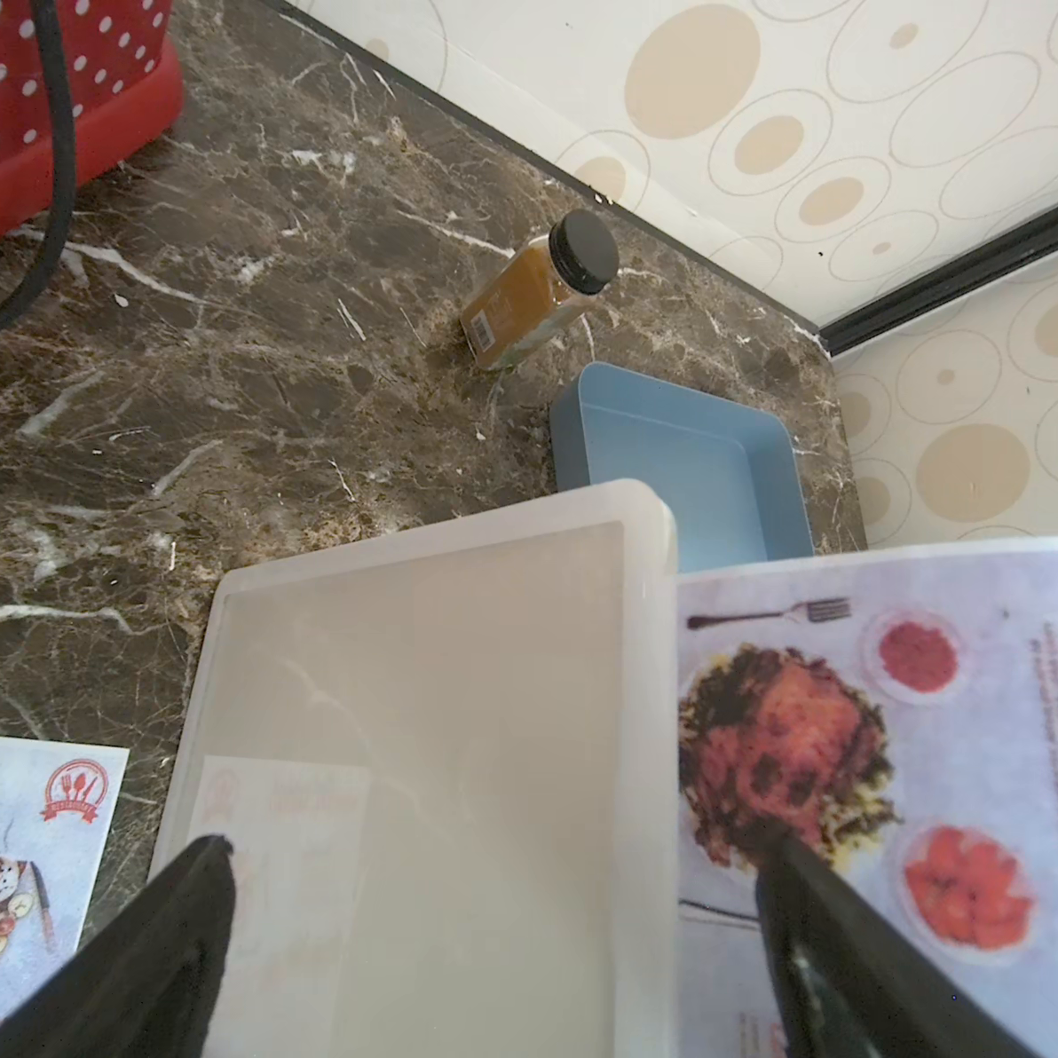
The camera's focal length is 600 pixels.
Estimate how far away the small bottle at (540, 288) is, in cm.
36.1
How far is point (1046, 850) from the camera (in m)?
0.12
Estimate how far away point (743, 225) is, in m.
0.63
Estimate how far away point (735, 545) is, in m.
0.53
